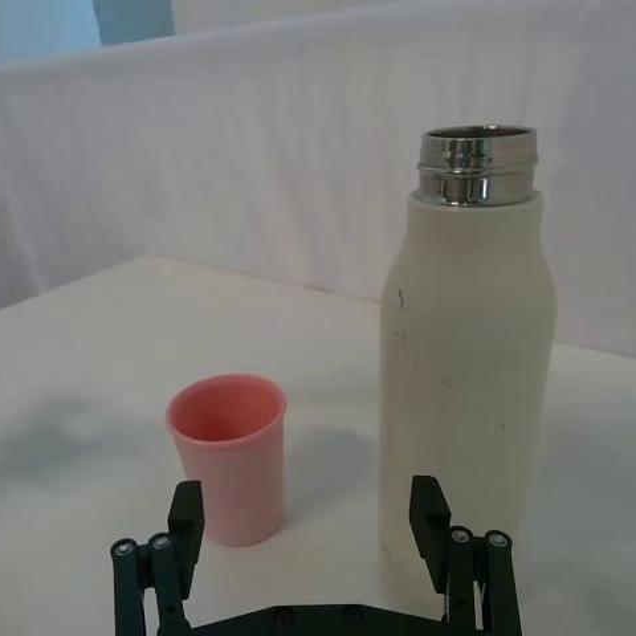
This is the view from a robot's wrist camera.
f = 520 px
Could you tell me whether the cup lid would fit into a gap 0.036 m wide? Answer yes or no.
No
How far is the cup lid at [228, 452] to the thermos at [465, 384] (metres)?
0.125
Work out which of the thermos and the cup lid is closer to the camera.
thermos
